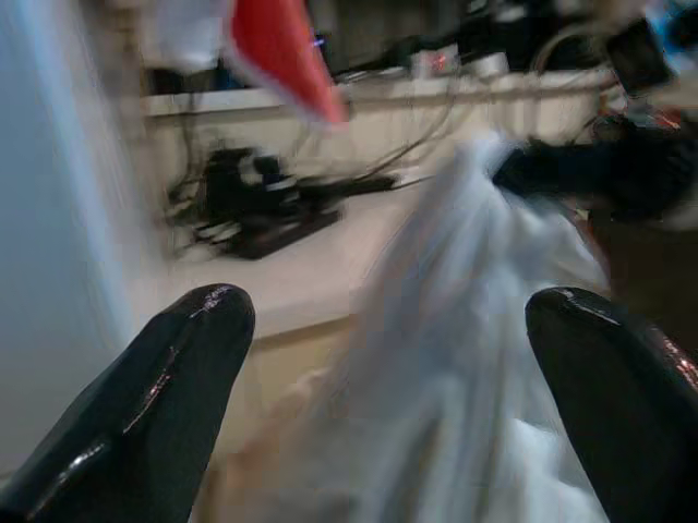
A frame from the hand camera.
Does the camera see the spot at pixel 205,428 from a shorter distance than the spot at pixel 454,194? -> Yes
How far into the scene is the spot at pixel 47,372, counting from the camera? Round it. -> Around 20cm.
How far is the spot at pixel 304,191 from me, looking through this camera? Round it. -> Maybe 80cm.
